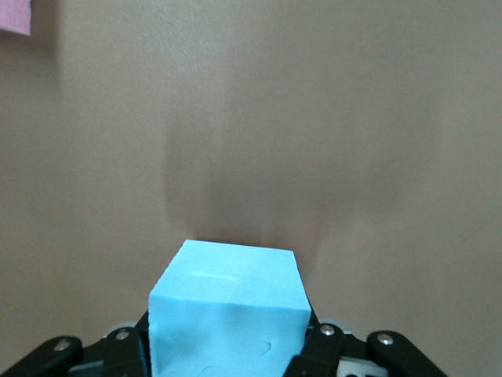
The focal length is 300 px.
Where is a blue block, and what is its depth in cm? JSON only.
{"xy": [229, 308], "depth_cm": 11.0}
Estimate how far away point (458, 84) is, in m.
0.161
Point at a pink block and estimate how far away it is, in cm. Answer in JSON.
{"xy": [14, 25], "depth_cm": 14.9}
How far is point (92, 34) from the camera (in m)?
0.158
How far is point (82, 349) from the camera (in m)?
0.107
